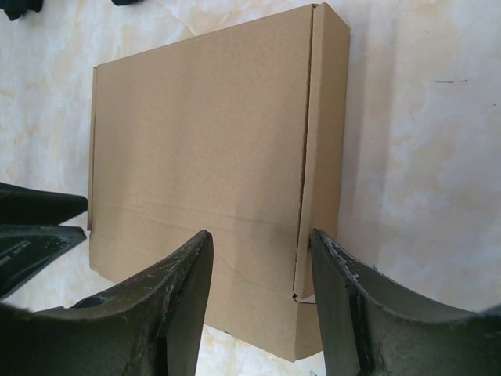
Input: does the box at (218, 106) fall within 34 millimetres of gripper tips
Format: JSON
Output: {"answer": false}
